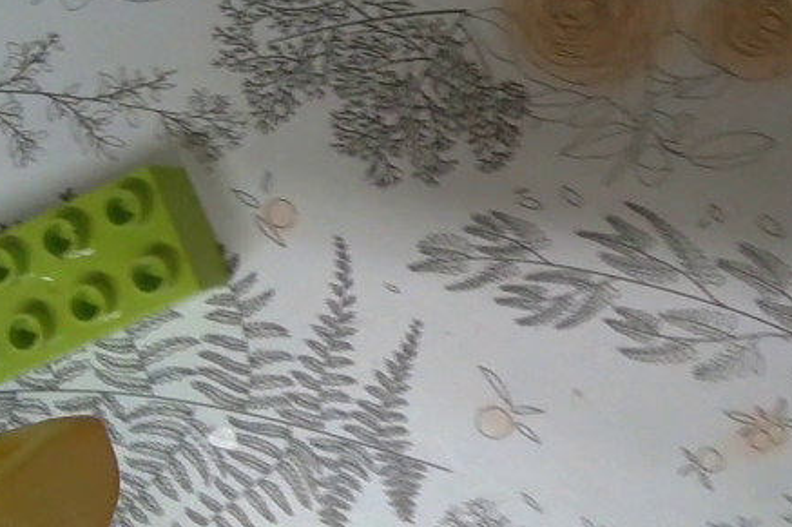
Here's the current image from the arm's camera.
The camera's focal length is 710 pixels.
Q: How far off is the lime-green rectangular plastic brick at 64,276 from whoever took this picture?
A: 16.0 cm
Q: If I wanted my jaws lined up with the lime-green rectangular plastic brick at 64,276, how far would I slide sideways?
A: 9.0 cm to the left
